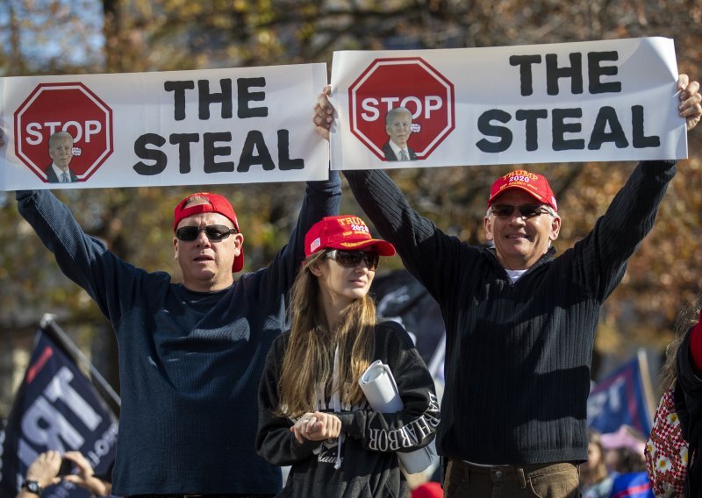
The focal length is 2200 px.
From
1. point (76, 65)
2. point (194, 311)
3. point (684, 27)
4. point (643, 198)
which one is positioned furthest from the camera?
point (76, 65)

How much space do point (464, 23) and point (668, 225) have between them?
3.37m

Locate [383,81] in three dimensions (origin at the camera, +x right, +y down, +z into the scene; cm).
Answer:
(13, -66, 872)

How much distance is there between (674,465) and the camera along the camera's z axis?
25.5 ft

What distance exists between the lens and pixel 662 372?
8.35m

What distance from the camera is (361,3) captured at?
29672 mm

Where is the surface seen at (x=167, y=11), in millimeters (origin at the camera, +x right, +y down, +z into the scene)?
(-2319, -2994, 27734)

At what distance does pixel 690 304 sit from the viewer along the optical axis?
8.30m

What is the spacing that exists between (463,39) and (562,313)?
594 inches

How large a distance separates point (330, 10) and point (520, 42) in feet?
15.0

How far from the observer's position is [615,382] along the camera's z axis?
19.3 m

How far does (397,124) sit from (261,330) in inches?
43.4

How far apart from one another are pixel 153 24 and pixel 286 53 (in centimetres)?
169

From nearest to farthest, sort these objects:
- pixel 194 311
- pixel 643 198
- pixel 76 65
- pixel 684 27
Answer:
pixel 643 198 < pixel 194 311 < pixel 684 27 < pixel 76 65

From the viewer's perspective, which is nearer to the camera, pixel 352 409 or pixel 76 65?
pixel 352 409

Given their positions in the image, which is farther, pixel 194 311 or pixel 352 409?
pixel 194 311

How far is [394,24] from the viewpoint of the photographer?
26.6 metres

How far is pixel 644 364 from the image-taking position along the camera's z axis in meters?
19.2

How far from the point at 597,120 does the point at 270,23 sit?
18474mm

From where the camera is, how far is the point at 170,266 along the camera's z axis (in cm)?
2717

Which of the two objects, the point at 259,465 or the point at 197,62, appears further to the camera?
the point at 197,62

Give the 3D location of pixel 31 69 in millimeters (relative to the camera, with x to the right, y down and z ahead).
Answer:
(-3871, -2172, 26609)

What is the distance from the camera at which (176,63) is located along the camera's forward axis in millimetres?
26578
